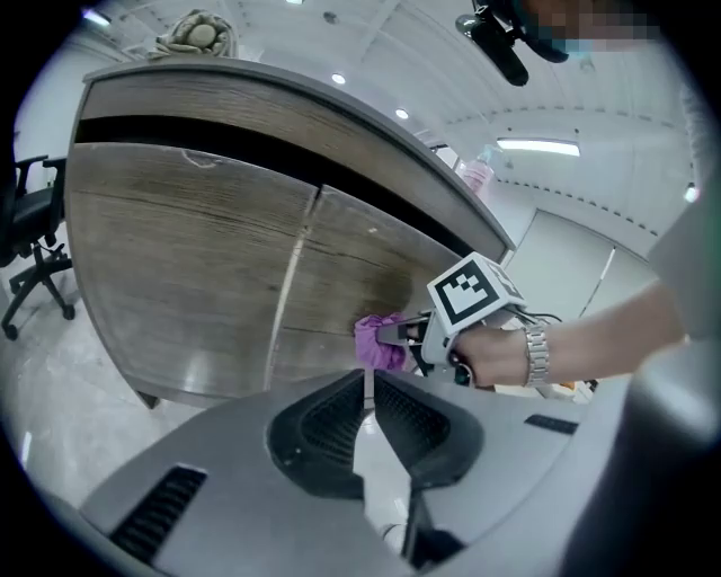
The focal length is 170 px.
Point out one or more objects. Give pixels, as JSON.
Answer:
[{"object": "wall", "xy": [562, 265]}, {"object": "cabinet", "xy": [192, 259]}, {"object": "ceiling", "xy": [371, 45]}, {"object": "black office chair", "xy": [28, 242]}]

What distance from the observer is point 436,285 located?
177mm

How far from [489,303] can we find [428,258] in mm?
133

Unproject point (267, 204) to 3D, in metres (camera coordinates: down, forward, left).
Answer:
(-0.083, 0.148, 0.096)

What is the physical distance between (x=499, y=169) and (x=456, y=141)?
1159mm

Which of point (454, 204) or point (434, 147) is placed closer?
point (454, 204)

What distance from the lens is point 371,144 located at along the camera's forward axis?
0.467 feet

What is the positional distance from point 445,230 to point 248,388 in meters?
0.464

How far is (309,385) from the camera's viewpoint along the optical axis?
83 millimetres

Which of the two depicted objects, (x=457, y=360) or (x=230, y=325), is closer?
(x=457, y=360)

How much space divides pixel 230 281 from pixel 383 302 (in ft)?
0.706

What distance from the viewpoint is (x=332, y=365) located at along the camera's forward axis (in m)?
0.316

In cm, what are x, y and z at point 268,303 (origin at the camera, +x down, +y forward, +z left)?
(2.2, 20.5, 12.3)

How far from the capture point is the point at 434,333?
164mm

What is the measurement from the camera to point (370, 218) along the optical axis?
0.624 feet

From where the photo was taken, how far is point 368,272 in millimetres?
229

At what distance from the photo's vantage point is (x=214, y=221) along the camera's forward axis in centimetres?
13.5
